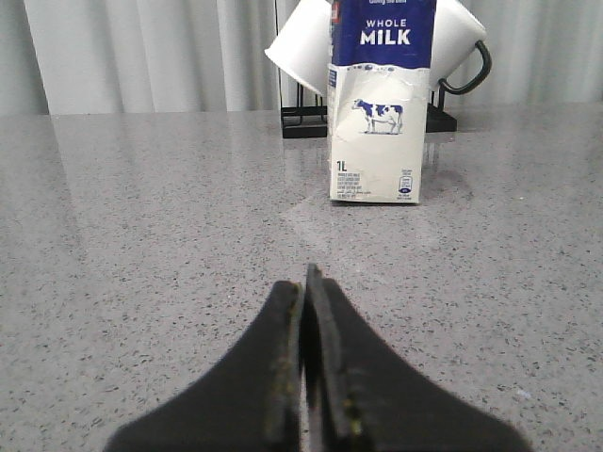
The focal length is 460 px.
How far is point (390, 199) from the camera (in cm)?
37.8
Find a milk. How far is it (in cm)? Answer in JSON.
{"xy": [380, 37], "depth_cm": 33.3}
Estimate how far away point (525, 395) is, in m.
0.197
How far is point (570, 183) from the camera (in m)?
0.417
